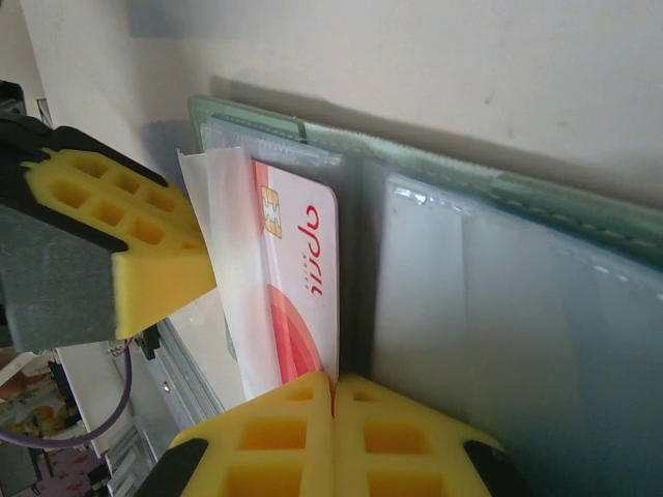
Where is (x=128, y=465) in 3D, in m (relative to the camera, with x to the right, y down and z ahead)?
(-0.290, 0.314, 0.582)

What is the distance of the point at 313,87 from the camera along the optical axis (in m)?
0.089

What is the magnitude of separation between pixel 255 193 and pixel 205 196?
0.018 m

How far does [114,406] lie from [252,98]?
666 millimetres

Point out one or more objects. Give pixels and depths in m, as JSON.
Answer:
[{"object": "card", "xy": [300, 269], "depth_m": 0.091}]

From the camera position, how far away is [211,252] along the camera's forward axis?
0.390 feet

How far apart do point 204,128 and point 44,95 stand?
0.556 metres

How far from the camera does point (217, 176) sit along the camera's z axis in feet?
0.336

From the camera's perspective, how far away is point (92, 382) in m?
0.638

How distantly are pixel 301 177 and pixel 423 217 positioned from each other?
1.00 inches

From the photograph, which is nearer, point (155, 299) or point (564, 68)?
point (564, 68)

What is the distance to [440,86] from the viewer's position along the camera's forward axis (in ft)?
0.211

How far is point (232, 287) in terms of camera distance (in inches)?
4.57

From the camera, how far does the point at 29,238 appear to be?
0.353ft

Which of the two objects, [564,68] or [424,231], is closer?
[564,68]

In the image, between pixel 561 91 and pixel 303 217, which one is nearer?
pixel 561 91

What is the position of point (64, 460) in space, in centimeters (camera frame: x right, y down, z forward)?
(-209.1, 167.3, 318.2)

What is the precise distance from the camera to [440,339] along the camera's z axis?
0.078 meters
